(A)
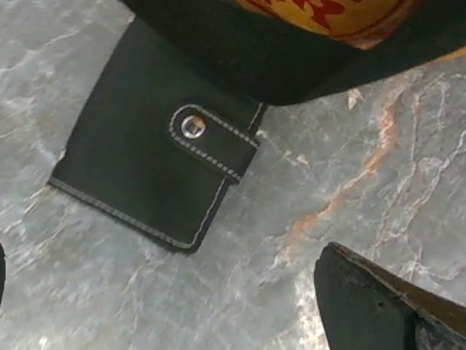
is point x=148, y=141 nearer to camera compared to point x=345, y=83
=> Nope.
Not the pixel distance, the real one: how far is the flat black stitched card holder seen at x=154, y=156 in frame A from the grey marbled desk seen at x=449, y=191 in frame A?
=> 137 millimeters.
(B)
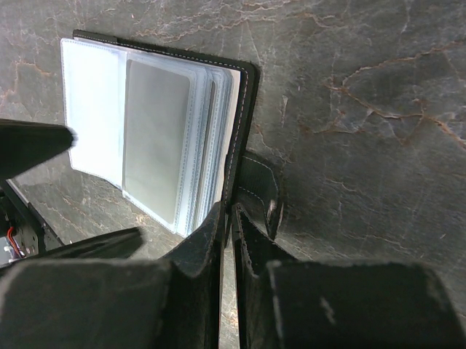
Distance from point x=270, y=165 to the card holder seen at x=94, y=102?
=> 131 millimeters.
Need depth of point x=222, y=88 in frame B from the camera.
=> 132 millimeters.
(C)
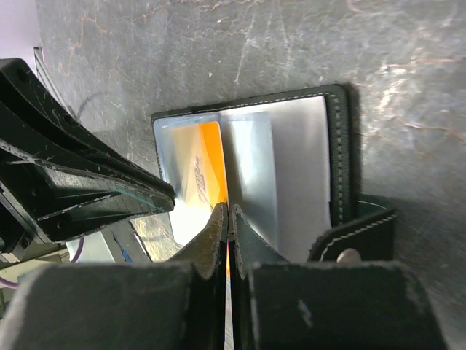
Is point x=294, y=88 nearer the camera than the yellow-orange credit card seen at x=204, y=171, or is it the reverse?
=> Point x=294, y=88.
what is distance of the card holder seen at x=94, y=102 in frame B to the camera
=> 190 millimeters.
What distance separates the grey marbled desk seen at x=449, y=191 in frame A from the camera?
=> 267 millimeters.
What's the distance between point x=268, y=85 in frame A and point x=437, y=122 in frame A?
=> 99 millimeters.
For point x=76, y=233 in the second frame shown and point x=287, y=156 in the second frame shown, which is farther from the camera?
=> Point x=76, y=233 in the second frame shown.
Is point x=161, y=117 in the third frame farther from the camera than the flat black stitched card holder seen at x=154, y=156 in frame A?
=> Nope.
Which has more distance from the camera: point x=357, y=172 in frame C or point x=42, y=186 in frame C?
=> Point x=42, y=186 in frame C.
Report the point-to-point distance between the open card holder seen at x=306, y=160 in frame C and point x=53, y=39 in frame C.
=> 505 millimeters.
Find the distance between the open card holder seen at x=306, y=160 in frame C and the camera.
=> 117 millimeters.
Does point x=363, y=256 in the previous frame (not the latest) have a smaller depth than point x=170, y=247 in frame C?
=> Yep.
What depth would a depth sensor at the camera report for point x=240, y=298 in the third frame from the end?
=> 260 millimeters.
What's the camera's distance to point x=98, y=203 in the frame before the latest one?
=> 251 millimeters.
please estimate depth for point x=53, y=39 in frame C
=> 449 millimeters.
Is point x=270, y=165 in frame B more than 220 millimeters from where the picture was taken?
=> Nope.
